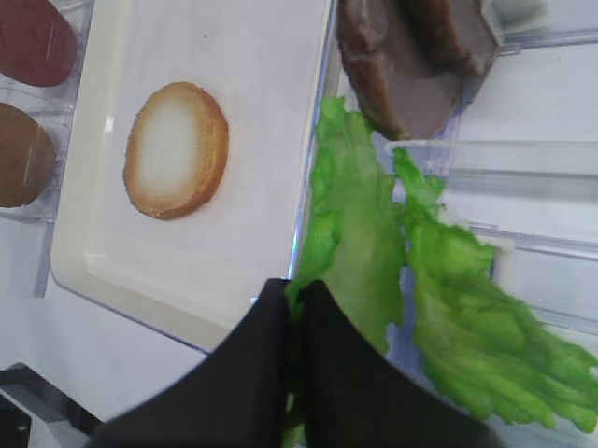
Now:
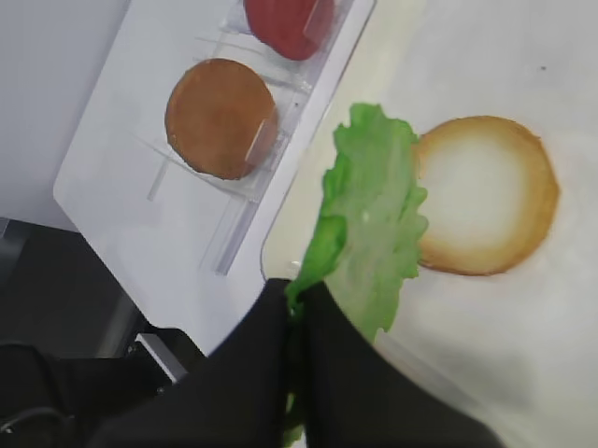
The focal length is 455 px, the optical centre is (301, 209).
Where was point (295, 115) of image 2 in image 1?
[67, 134]
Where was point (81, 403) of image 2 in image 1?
out of view
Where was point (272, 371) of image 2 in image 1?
on the gripper
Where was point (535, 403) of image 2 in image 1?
[242, 290]
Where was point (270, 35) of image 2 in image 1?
[11, 70]
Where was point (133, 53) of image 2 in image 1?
out of view
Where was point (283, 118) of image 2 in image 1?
[58, 140]
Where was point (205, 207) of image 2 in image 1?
[18, 244]
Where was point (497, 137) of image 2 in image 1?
[177, 98]
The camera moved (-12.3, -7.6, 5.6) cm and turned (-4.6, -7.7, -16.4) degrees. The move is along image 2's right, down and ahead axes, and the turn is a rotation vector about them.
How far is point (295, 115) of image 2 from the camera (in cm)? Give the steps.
Match in image 1: (67, 134)
Lens distortion: small
Without the rotation = (67, 134) rotated by (4.6, 7.7, 16.4) degrees = (169, 48)
Parallax in x = 169 - 295 = -126 px
Pixels from centre = 169 - 301 = -132 px
Depth = (focal length · move right - pixels from centre · move ahead) / parallax = (455 · (-12.3) - (-132) · 5.6) / (-126) = (-5596.5 - (-739.2)) / (-126) = -4857.3 / (-126) = 38.6 cm
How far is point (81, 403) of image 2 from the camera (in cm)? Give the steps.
Match in image 1: out of view, so can't triangulate
Depth ≈ 39.1 cm
